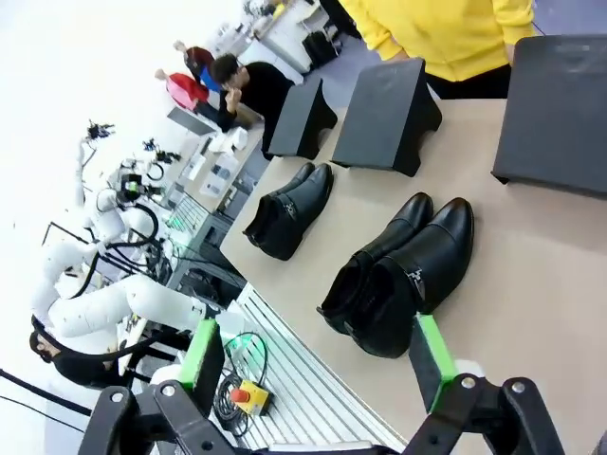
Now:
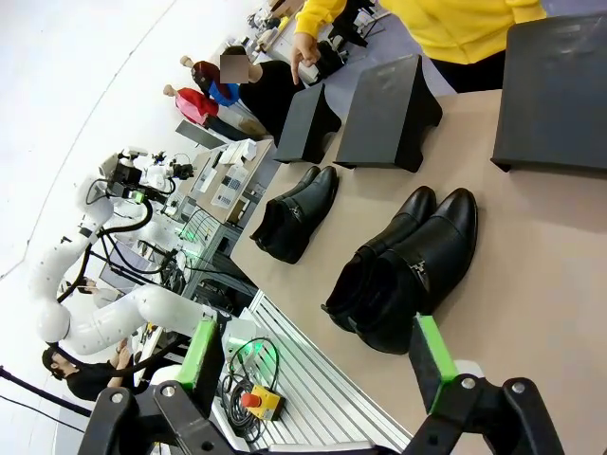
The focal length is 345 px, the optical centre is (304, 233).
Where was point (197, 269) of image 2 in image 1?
[184, 258]
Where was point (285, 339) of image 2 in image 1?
[274, 335]
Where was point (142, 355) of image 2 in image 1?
[127, 343]
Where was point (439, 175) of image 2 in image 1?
[437, 182]
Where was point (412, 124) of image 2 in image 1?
[411, 129]
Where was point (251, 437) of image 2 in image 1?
[239, 431]
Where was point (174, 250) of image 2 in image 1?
[162, 239]
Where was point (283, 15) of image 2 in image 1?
[278, 3]
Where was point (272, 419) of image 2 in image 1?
[260, 414]
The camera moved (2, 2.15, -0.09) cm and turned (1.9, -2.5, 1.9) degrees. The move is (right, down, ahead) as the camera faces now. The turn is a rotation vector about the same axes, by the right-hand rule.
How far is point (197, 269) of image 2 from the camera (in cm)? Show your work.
In image 1: (184, 258)
Lens distortion: small
Corrected for the turn = (184, 258) rotated by (-1.9, 2.5, -1.9) degrees = (201, 273)
Shift in x = 201 − 197 = 4 px, too small to triangulate
Estimated depth ≈ 206.4 cm
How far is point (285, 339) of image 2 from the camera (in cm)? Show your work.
In image 1: (274, 335)
Lens distortion: small
Corrected for the turn = (274, 335) rotated by (-1.9, 2.5, -1.9) degrees = (292, 348)
Shift in y = 348 − 339 = 9 px, too small to triangulate
Estimated depth ≈ 97.0 cm
